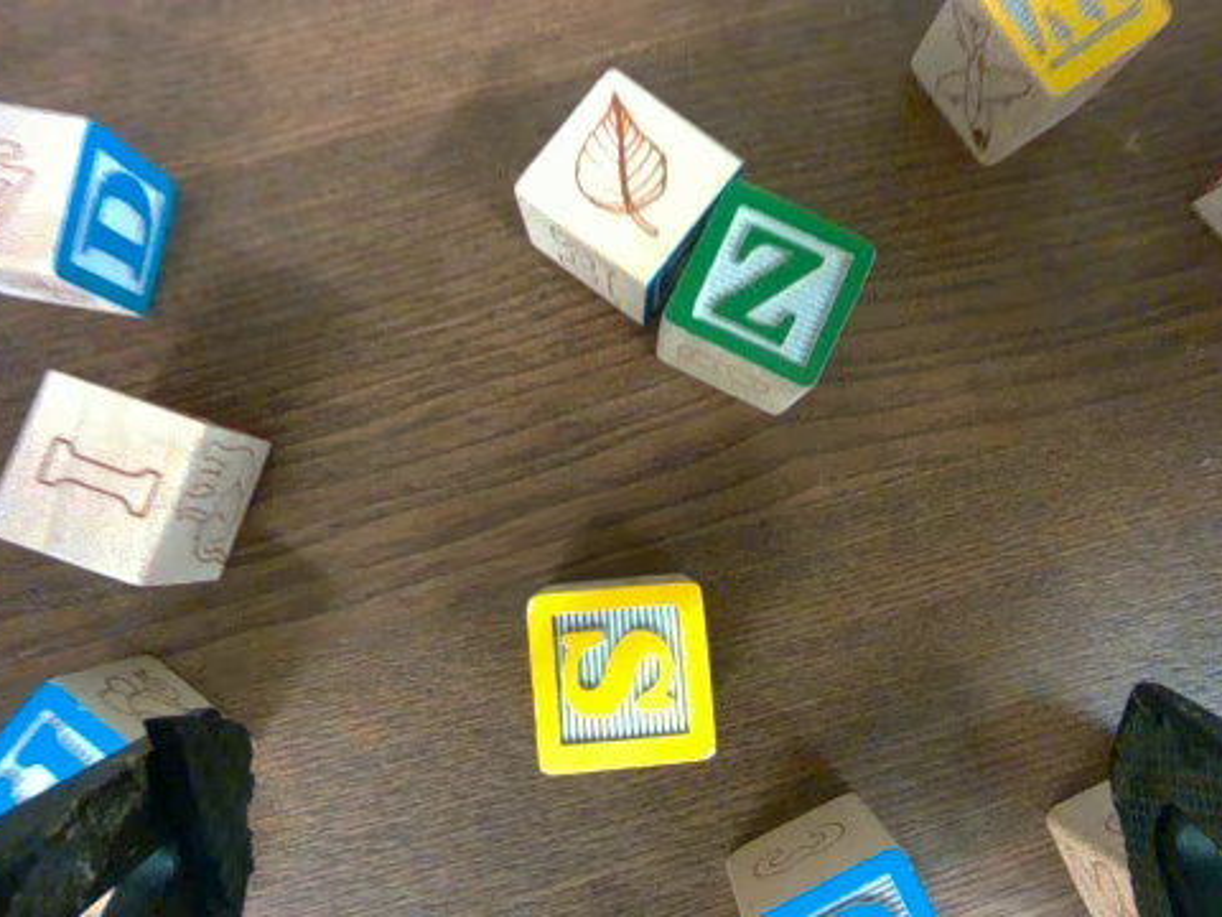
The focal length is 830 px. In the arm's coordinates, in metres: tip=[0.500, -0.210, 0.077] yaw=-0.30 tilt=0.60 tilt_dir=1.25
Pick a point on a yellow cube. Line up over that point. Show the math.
Yellow cube: at (617, 632)
Going straight down, the gripper lands at: (644, 694)
Gap right in the image ≈ -0.005 m
Gap up in the image ≈ 0.011 m
Image right, in the arm's axes = (cos(yaw), sin(yaw)) = (cos(-0.30), sin(-0.30)) = (0.955, -0.296)
Image up, in the arm's axes = (-sin(yaw), cos(yaw)) = (0.296, 0.955)
Move = gap right × image right + gap up × image up = -0.005 × (0.955, -0.296) + 0.011 × (0.296, 0.955) = (-0.002, 0.012) m
Goal = tip + move = (0.500, -0.210) + (-0.002, 0.012) = (0.498, -0.198) m
Distance to move = √((-0.002)² + 0.012²) = 0.012 m
Lined up already (within 0.02 m)? 0.012 < 0.02, so yes
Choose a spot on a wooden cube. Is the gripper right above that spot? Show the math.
Wooden cube: at (131, 480)
Going straight down, the gripper lands at: (644, 694)
Gap right in the image ≈ -0.093 m
Gap up in the image ≈ 0.037 m
Image right, in the arm's axes = (cos(yaw), sin(yaw)) = (cos(-0.30), sin(-0.30)) = (0.955, -0.296)
Image up, in the arm's axes = (-sin(yaw), cos(yaw)) = (0.296, 0.955)
Move = gap right × image right + gap up × image up = -0.093 × (0.955, -0.296) + 0.037 × (0.296, 0.955) = (-0.078, 0.063) m
Goal = tip + move = (0.500, -0.210) + (-0.078, 0.063) = (0.422, -0.147) m
Distance to move = √((-0.078)² + 0.063²) = 0.100 m
Lined up (within 0.02 m)? 0.100 ≥ 0.02, so no
